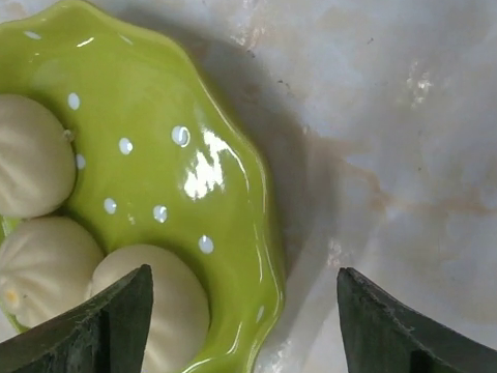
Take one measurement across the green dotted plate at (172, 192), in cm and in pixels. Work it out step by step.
Physical span ≈ 17.0 cm
Edges: (28, 18), (252, 369)
Span in the image = √((252 − 28)² + (369 − 18)²) = 416 px
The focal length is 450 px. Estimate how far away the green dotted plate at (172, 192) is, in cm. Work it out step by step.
Depth = focal length × physical span / span in the image = 450 × 17.0 / 416 = 18.4 cm
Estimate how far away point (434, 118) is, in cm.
14.6
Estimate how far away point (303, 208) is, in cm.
17.6
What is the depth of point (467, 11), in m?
0.133
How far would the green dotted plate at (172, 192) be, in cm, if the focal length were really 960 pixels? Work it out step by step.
Depth = focal length × physical span / span in the image = 960 × 17.0 / 416 = 39.2 cm
